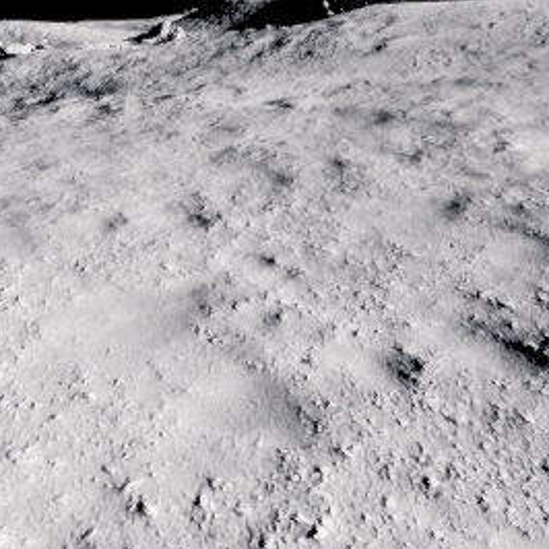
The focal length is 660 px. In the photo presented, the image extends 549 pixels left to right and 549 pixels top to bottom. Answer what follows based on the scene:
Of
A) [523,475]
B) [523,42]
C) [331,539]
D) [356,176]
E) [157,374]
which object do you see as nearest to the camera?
[331,539]

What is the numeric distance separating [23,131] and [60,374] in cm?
1160

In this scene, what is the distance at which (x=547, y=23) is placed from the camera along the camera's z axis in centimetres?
2350

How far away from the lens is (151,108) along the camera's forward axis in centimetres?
1815

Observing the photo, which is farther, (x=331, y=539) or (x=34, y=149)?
(x=34, y=149)

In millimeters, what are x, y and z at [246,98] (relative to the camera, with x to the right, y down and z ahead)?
(-893, -4475, 18859)

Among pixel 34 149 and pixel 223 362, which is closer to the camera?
pixel 223 362

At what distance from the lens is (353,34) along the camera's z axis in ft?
88.9

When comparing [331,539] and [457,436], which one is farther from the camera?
[457,436]

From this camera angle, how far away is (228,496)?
13.5ft

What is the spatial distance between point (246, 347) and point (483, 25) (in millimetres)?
21716

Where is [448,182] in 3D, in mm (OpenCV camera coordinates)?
(2260, -1129, 9950)

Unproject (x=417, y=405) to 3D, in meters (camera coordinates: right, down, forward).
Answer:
(1.06, 1.02, 5.17)

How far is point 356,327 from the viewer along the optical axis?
6248mm

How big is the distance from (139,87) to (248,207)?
647 inches

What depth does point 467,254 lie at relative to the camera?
768 centimetres

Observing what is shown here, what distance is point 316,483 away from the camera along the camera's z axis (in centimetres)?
428

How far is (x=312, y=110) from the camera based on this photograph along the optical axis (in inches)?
617

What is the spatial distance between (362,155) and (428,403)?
21.9ft

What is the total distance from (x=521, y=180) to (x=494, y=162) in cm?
94

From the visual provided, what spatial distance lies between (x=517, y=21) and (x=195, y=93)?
35.1 ft

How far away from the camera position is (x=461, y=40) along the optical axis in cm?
2290

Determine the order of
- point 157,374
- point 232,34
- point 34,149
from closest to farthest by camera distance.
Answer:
point 157,374, point 34,149, point 232,34
